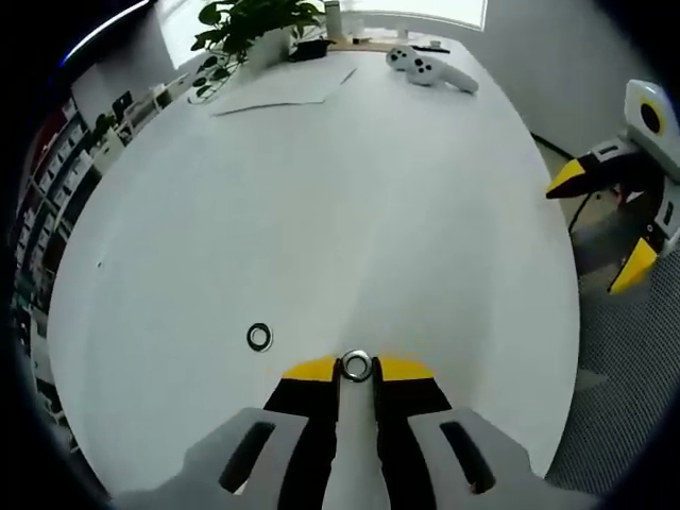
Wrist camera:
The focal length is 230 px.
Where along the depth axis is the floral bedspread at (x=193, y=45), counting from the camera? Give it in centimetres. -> not visible
